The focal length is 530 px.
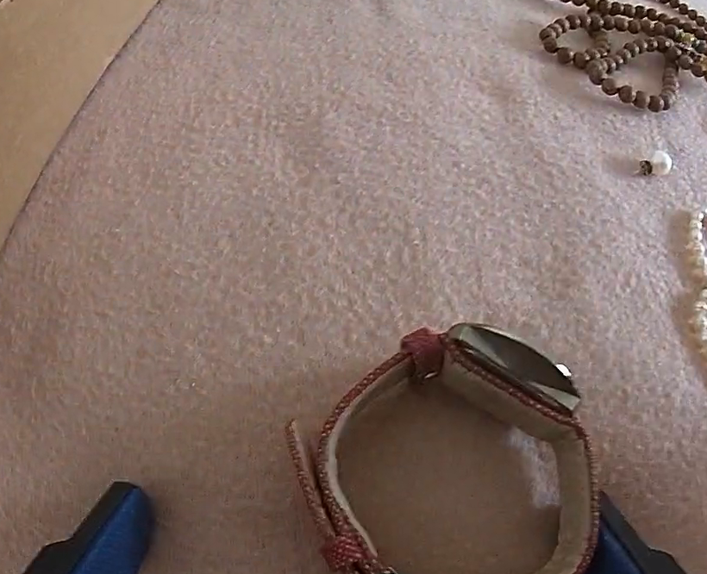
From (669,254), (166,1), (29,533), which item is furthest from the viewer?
(166,1)

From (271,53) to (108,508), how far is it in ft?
0.52

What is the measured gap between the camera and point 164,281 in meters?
0.13

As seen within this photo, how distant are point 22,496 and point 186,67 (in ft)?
0.50

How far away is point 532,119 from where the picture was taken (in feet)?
0.53

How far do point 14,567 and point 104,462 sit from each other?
0.04 m

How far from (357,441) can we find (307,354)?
23 millimetres

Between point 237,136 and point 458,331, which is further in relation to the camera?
point 237,136

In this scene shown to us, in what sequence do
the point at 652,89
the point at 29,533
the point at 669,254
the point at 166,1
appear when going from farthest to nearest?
the point at 166,1 → the point at 652,89 → the point at 669,254 → the point at 29,533

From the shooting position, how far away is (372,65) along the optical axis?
0.576 feet

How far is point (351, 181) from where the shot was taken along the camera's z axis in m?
0.15

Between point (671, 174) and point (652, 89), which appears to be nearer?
point (671, 174)

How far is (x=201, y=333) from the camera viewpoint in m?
0.12

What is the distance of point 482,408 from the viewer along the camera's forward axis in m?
0.11

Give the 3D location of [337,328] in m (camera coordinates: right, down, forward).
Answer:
(-0.004, 0.010, 0.123)

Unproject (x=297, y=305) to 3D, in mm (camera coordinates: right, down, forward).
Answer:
(-13, 4, 126)

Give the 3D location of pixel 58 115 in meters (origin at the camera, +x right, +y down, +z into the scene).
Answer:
(-0.097, -0.059, 0.151)

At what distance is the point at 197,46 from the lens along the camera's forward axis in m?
0.18

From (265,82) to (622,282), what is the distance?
0.13m

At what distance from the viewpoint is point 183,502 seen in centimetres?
10.2

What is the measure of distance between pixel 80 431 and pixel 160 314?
35 millimetres

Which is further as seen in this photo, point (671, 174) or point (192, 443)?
point (671, 174)

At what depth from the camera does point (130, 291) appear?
0.13 m
